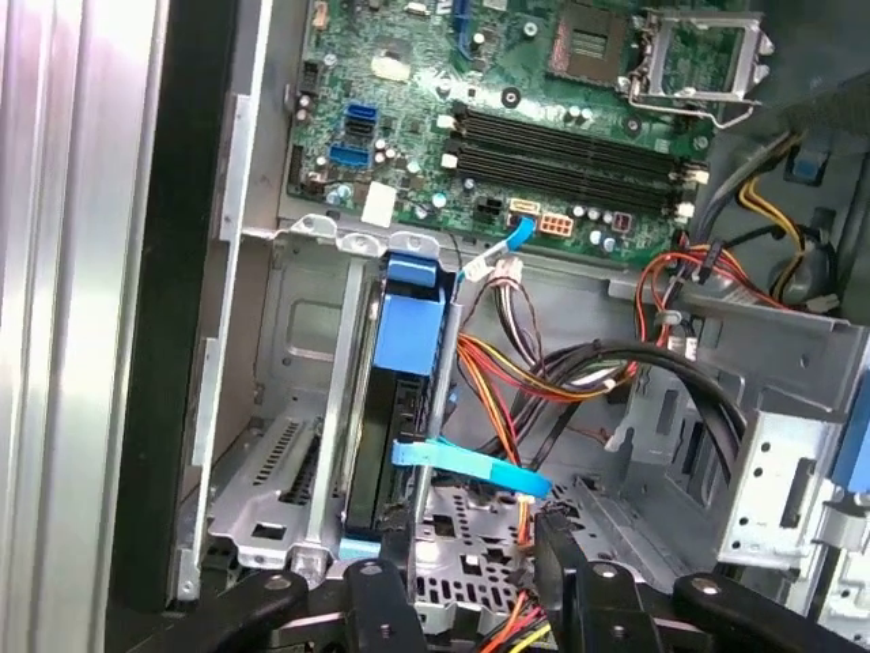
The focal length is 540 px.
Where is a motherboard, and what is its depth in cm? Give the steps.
Location: (484, 109)
Edge pixels: (301, 70), (711, 137)
Size in pixels = √((711 − 301)² + (137 − 70)²) = 415 px
True size ≈ 24.7 cm
Distance = focal length × true size / size in pixels = 540 × 24.7 / 415 = 32.1 cm
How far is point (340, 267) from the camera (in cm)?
33.9
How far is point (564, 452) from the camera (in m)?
0.368
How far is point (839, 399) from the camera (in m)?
0.205
